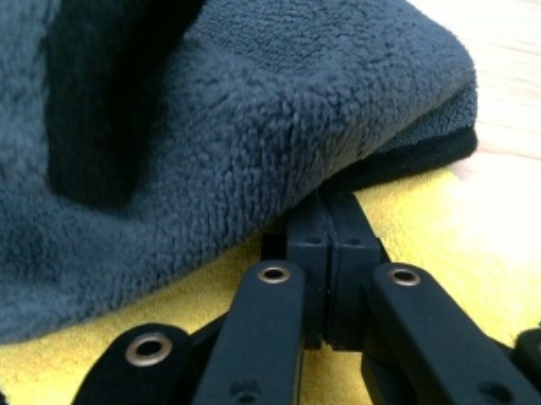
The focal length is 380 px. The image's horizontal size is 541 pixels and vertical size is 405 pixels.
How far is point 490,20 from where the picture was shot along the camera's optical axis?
0.175 metres

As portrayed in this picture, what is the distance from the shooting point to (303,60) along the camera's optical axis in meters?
0.084

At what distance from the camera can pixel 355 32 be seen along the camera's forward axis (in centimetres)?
8.2

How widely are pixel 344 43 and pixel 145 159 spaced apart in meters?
0.048

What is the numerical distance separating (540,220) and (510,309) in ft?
0.157

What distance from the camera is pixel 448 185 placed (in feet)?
0.359

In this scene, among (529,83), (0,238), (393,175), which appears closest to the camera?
(0,238)

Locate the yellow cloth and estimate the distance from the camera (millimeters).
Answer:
(450, 229), 100 millimeters

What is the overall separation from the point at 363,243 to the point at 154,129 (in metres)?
0.047

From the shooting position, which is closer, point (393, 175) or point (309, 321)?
point (309, 321)

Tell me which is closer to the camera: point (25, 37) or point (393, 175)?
point (25, 37)

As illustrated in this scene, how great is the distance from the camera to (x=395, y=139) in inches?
3.93

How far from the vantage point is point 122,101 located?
2.85 inches

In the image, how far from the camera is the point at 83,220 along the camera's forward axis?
0.265ft

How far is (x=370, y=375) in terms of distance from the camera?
7.1cm

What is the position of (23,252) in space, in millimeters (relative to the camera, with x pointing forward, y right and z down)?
(82, -52, 11)

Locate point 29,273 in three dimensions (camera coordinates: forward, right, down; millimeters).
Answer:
(83, -51, 15)

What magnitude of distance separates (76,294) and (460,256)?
0.301 ft

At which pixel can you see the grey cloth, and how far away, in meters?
(177, 124), 0.075 meters
